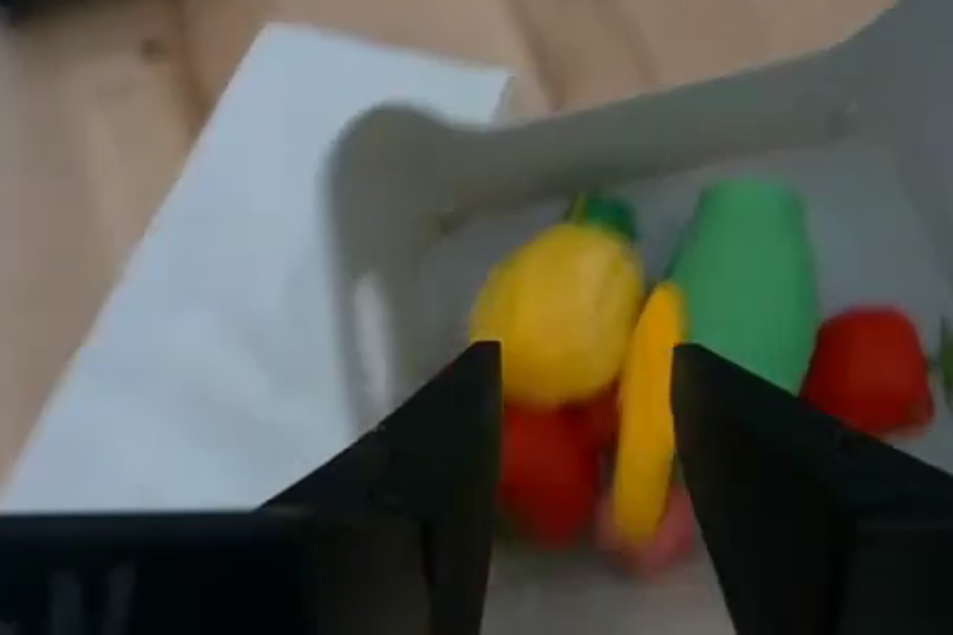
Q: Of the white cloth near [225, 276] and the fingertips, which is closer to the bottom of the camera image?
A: the fingertips
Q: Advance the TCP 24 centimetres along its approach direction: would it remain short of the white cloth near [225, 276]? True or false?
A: false
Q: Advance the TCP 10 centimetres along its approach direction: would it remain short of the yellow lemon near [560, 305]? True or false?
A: false
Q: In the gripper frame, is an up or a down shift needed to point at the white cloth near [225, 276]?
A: down
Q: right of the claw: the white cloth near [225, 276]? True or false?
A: false
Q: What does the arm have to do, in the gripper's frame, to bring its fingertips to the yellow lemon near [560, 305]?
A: left by 0.1 centimetres, down by 2.1 centimetres, forward by 7.7 centimetres
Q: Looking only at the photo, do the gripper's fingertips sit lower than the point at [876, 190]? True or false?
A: true
